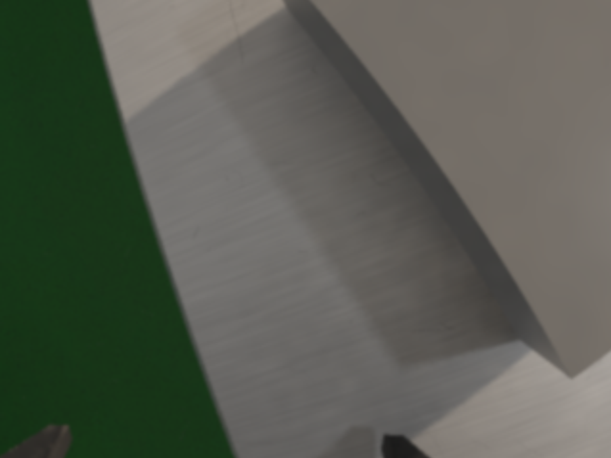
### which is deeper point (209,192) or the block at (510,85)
Point (209,192) is further.

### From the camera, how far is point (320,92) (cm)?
11.8 cm.

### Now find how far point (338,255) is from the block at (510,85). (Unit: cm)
About 5.5 cm.

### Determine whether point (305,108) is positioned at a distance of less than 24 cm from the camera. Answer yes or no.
Yes.

